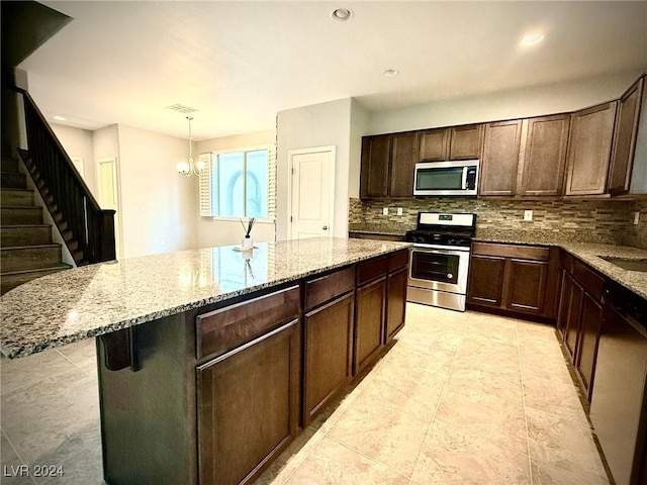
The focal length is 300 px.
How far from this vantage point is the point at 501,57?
2.76m

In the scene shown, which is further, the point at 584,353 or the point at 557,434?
the point at 584,353

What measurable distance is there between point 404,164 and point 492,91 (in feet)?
4.22

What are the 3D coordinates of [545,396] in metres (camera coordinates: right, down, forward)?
(1.48, 1.03, 1.97)

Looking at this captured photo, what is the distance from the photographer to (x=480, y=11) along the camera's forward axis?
6.98 ft

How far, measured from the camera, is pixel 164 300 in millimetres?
912

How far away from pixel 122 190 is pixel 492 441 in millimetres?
6429

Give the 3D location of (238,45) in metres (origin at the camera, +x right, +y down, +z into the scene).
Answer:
(-0.78, -1.79, 2.70)

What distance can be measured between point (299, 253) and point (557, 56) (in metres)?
3.01

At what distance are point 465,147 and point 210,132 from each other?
15.7 feet

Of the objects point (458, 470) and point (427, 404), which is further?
point (427, 404)

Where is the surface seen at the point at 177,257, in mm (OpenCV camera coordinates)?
(-820, 82, 1663)

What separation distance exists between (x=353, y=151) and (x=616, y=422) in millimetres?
3540

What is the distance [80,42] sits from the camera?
108 inches

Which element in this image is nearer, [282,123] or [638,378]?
[638,378]

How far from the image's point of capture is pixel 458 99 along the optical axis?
3809mm

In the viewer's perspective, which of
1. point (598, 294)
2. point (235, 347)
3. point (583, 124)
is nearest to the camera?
point (235, 347)

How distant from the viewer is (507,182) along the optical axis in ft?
11.3

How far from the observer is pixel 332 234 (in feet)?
13.8

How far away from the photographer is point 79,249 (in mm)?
2799

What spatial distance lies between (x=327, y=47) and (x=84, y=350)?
337 cm

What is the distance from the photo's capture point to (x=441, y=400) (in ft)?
6.27

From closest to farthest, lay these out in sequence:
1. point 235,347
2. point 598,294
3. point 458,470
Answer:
point 235,347, point 458,470, point 598,294
